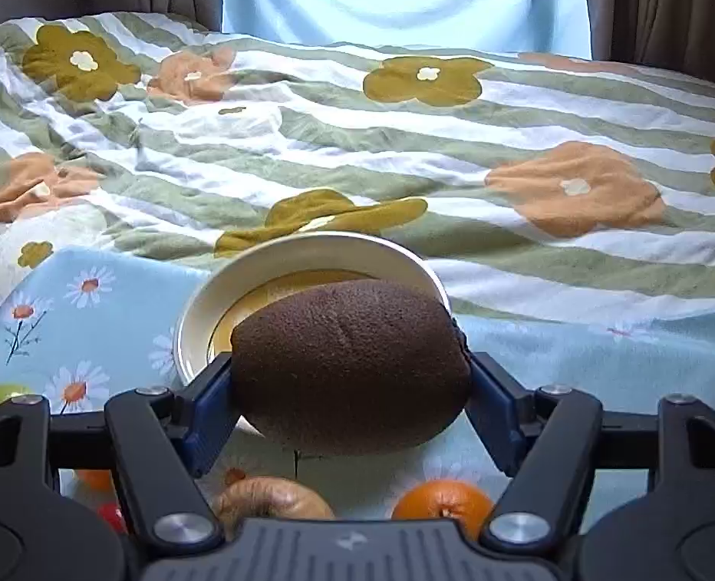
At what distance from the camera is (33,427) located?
7.8cm

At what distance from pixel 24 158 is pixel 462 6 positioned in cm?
121.2

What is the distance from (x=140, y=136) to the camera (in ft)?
3.666

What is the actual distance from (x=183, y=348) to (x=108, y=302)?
0.452 ft

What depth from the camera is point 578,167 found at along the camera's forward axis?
2.879ft

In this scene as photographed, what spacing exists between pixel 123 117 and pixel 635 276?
3.520 feet

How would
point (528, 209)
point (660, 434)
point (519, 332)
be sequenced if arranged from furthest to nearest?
point (528, 209)
point (519, 332)
point (660, 434)

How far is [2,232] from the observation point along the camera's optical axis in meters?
0.876

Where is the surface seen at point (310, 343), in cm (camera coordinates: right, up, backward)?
(-1.0, -1.1, -12.1)

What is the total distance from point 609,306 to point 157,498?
68.6cm

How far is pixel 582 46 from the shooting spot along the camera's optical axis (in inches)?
57.11

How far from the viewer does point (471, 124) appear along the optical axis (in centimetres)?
101.5

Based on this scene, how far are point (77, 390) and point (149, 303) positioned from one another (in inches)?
4.15

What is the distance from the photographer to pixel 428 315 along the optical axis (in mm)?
127

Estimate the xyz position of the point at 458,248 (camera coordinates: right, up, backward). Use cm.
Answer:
(13.6, 5.6, -76.5)

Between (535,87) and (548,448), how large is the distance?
1.148m

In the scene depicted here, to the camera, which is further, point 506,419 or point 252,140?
point 252,140

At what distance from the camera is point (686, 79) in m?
1.134

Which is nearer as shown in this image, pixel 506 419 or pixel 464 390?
pixel 506 419

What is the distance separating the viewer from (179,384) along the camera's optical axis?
0.413 metres

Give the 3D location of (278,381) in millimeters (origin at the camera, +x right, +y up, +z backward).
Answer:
(-17, -19, -120)

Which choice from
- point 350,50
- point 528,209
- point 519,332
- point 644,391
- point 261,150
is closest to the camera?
point 644,391

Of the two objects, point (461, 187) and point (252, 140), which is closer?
point (461, 187)
